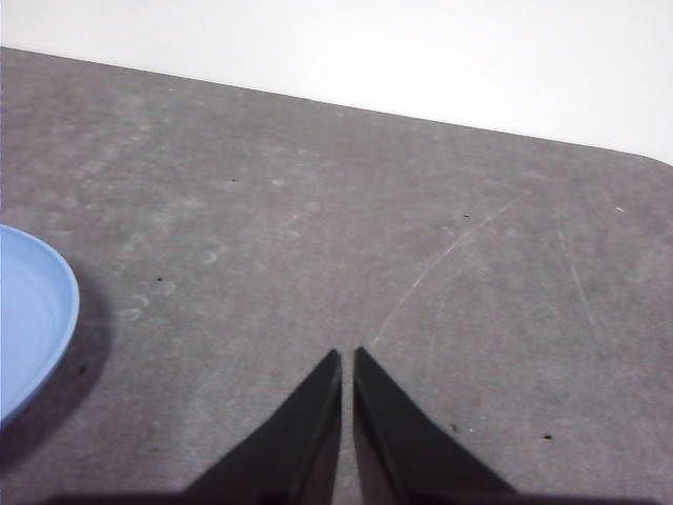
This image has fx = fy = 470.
Q: What's the depth to the blue plate seen at x=32, y=321 (m)? Tell me briefly.
A: I'd estimate 0.259 m.
Q: Tell me: point x=593, y=478 or point x=357, y=321, which is nearer the camera? Tell me briefly.
A: Point x=593, y=478 is closest.
Q: checking depth order, point x=176, y=189 or point x=501, y=318 nearer the camera? Tell me briefly.
A: It looks like point x=501, y=318 is nearer.
Q: Estimate depth: point x=362, y=210. Measure in m. Tell me briefly.
A: It's about 0.440 m away.
Q: distance camera point x=269, y=218
Measure in m. Tell me briefly.
A: It's roughly 0.401 m from the lens.
Q: How far would I have to move to get from point x=362, y=210 to the blue plate seen at x=32, y=321 in a straight line (m)? Tell me briefly.
A: ~0.271 m
Q: Could you estimate how far point x=608, y=328 is from the camera (m)? Tell me briefly.
A: Somewhere near 0.353 m.
